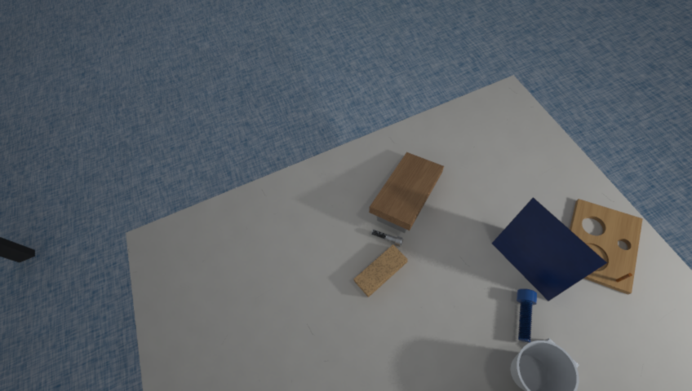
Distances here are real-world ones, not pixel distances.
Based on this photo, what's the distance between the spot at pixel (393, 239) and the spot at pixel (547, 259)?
~10.4 inches
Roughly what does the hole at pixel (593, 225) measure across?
~1.6 inches
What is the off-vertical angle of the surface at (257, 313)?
~90°
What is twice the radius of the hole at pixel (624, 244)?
~0.9 inches
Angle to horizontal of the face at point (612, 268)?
~1°
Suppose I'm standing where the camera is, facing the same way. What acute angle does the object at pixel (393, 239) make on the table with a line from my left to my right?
~24°
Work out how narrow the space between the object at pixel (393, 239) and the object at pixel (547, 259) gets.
~6.6 inches
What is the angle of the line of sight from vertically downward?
~28°
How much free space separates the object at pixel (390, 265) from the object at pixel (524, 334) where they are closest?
~7.7 inches
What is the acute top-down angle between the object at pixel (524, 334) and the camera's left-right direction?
~75°
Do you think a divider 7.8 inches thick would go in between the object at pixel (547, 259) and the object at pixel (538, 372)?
No
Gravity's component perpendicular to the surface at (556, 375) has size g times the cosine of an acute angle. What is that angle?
~81°
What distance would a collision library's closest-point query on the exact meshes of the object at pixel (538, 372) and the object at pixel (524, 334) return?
~0.5 inches
